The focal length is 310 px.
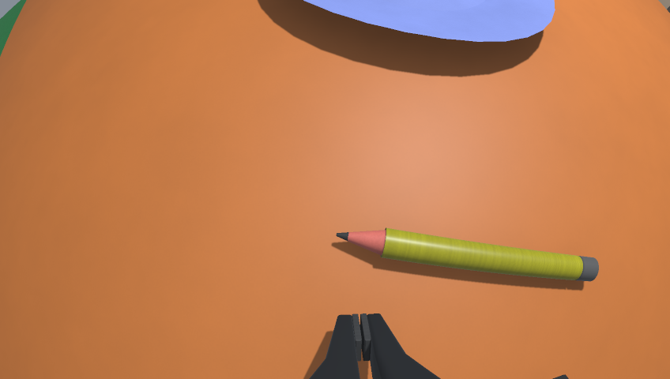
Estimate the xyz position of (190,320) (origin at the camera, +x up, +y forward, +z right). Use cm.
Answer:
(-6.0, 12.3, -6.6)

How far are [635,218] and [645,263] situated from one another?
0.031 metres

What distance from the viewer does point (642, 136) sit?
0.507 feet

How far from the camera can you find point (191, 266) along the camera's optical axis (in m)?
0.131

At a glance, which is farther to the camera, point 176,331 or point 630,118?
point 630,118

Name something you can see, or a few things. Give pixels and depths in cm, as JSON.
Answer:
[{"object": "marker", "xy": [473, 255], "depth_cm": 11.9}]

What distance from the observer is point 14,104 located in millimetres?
177

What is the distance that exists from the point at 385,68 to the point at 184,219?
13.6 cm

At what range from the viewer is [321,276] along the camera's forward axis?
0.426 ft

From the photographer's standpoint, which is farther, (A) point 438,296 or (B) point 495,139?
(B) point 495,139

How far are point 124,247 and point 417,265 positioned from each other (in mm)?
147

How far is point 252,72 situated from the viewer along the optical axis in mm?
168

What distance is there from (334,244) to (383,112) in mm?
73

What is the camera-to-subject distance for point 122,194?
5.65 inches

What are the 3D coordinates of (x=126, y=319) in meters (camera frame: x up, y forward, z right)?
(-0.065, 0.121, -0.105)

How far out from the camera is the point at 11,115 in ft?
0.565

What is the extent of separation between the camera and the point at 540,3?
171 millimetres

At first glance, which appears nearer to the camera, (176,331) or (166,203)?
(176,331)
